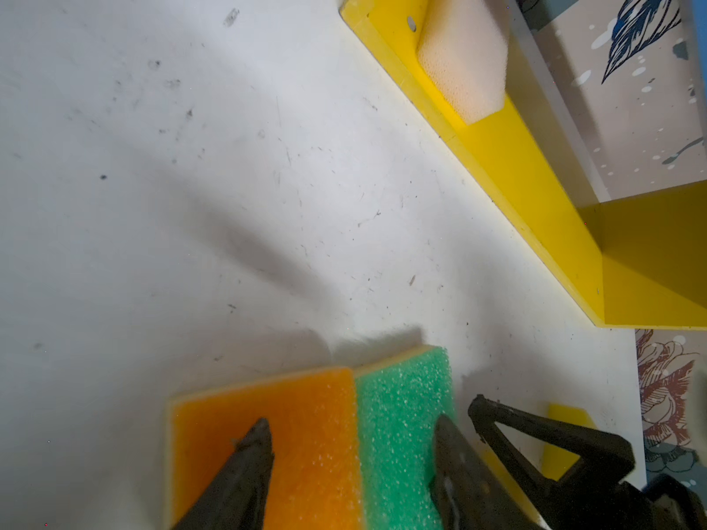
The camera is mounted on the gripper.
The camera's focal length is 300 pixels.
If the rule is 'grab the orange sponge near <305, 436> unless it is farther from the camera than the cream sponge near <461, 60>', should the orange sponge near <305, 436> be grabbed?
A: yes
B: no
A
If my eyes are on the orange sponge near <305, 436> and I'm where the camera is, should I glance right or left to spot the cream sponge near <461, 60>?
A: right
B: left
A
Along the camera's left-right direction, which way would the orange sponge near <305, 436> have to move to get farther from the cream sponge near <461, 60>: left or right?
A: right
B: left
B
